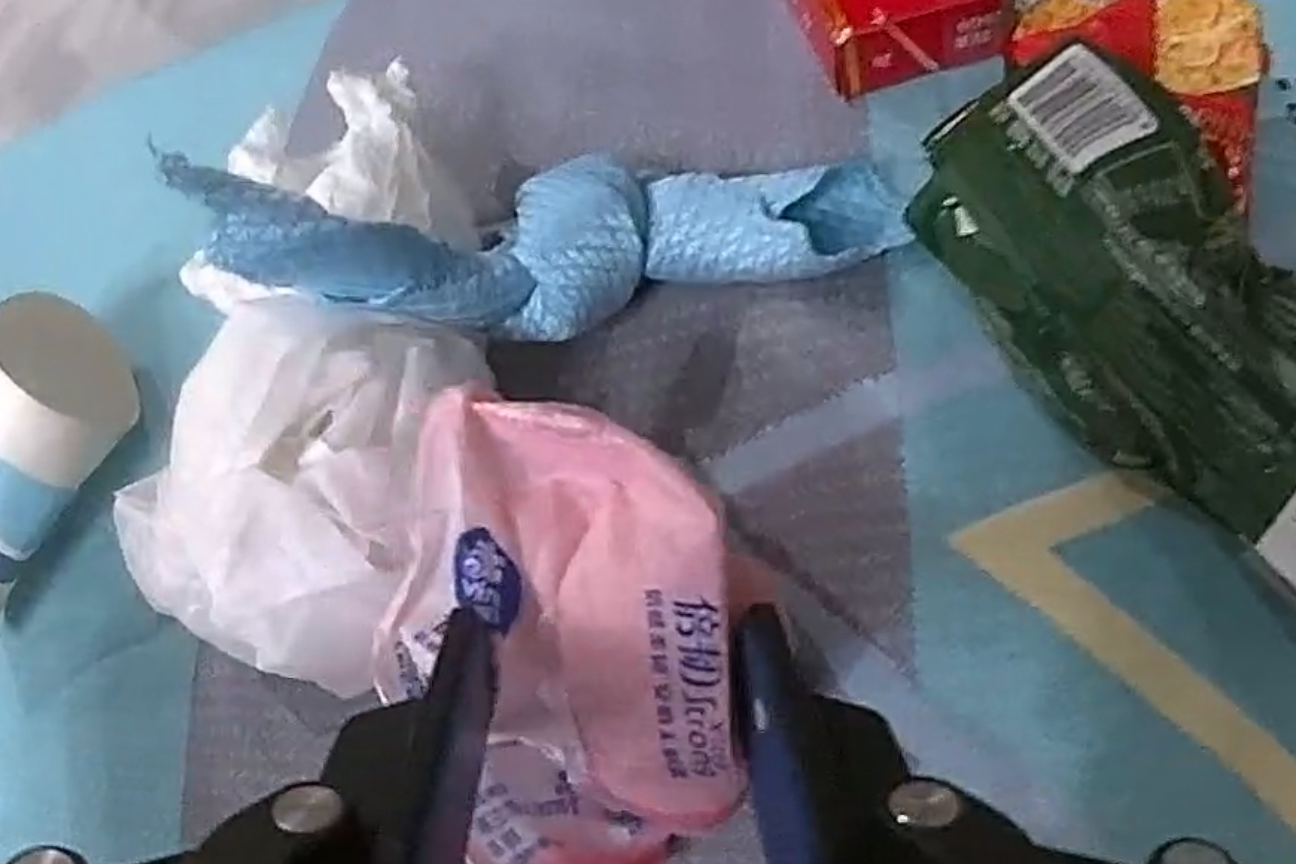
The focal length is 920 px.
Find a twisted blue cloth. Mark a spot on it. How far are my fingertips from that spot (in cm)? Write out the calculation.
Where the fingertips would meet: at (631, 658), depth ~ 12.9 cm
Twisted blue cloth: at (596, 225), depth ~ 18.5 cm
Forward = object depth - fingertip depth = 18.5 - 12.9 = 5.6 cm
Right of the fingertips ~ -0.7 cm
Down from the fingertips ~ -7.3 cm
Straight-line distance = sqrt(forward**2 + right**2 + down**2) = sqrt(5.6**2 + (-0.7)**2 + (-7.3)**2) = 9.2 cm
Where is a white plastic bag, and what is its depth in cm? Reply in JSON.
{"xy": [273, 535], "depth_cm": 15.2}
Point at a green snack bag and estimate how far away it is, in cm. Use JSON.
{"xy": [1092, 231], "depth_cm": 13.1}
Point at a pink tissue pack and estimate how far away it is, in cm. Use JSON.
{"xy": [562, 528], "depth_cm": 12.4}
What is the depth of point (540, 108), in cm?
24.1
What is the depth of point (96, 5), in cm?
124.9
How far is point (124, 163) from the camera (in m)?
0.314
